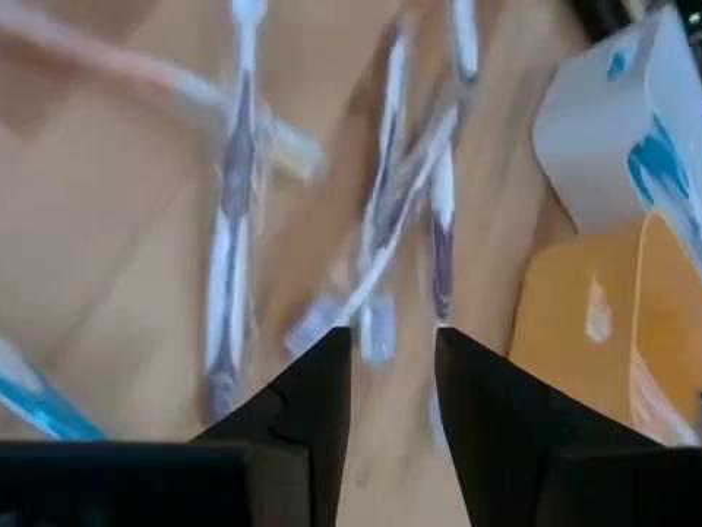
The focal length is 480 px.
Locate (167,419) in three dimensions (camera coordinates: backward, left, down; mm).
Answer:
(-163, 63, 54)

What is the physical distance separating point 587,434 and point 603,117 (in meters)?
0.316

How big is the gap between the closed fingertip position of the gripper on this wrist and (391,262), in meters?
0.133

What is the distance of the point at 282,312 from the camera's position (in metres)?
0.197

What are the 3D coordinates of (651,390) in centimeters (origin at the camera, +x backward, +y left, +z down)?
(-31.2, -19.8, 8.4)

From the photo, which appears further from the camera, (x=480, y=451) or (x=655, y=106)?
(x=655, y=106)

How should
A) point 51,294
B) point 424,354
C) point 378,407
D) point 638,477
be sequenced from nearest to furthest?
point 638,477, point 51,294, point 378,407, point 424,354

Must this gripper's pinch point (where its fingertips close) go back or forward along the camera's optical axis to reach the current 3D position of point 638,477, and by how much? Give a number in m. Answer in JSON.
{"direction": "back", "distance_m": 0.067}

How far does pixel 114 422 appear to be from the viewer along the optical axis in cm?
15.2

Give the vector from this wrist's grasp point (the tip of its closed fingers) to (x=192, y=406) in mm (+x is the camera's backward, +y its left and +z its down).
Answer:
(-60, 67, 32)

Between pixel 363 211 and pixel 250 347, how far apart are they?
8.8 centimetres

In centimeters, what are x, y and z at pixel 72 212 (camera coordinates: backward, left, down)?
(-15.2, 8.9, -1.6)

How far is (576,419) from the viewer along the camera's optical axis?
65 mm

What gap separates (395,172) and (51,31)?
0.499 ft

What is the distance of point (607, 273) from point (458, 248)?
0.084 meters

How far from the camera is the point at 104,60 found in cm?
16.3

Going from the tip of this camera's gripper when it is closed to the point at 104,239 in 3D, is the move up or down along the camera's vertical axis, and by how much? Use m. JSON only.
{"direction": "up", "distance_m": 0.027}

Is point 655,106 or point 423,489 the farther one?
point 655,106

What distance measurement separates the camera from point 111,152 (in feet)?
0.529

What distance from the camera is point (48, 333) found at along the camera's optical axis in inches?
5.65

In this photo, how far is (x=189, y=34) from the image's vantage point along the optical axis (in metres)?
0.184

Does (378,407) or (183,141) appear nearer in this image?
(183,141)

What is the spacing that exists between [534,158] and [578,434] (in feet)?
1.088

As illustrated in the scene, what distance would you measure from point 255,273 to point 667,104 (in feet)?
1.244

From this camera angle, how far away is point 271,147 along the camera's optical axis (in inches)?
8.01

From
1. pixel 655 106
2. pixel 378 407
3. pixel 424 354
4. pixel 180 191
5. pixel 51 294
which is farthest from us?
pixel 655 106

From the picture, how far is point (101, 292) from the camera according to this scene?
154 mm
